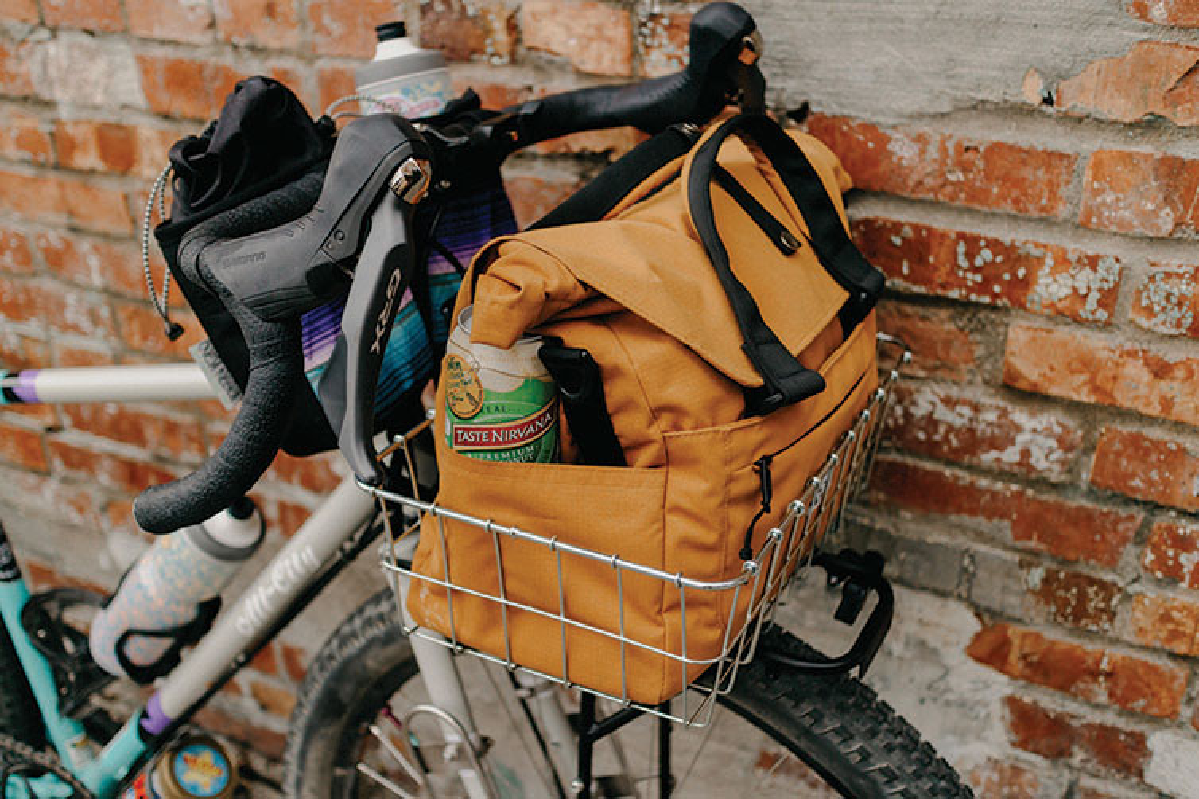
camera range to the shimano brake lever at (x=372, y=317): 0.748 metres
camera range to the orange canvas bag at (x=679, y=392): 0.781 metres
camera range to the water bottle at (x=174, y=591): 1.099 metres
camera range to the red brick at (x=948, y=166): 1.026 metres
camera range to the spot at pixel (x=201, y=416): 1.437 metres
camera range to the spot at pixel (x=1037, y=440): 1.067 metres
